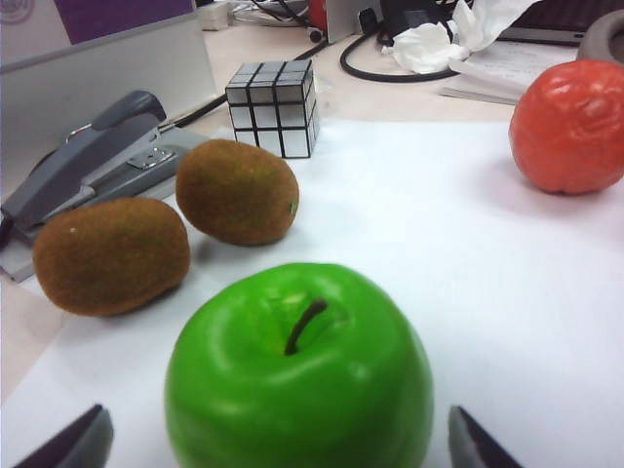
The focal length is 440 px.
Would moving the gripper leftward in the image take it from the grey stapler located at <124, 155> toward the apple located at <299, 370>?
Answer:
No.
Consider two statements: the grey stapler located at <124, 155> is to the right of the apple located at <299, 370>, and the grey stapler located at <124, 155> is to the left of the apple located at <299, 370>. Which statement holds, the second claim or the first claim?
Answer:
The second claim.
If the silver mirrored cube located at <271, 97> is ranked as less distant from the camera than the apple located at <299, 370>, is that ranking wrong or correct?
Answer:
Wrong.
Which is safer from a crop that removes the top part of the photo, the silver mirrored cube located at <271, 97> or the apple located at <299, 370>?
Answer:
The apple.
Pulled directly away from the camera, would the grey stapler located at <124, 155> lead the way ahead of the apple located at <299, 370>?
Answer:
Yes.
